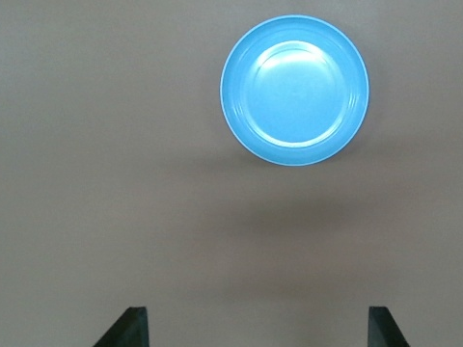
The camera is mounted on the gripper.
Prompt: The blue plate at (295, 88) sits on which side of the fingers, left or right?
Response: right

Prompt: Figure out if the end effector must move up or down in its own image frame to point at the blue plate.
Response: Shift up, then it points at the blue plate.

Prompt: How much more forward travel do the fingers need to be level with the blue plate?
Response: Looks like 14.3in.

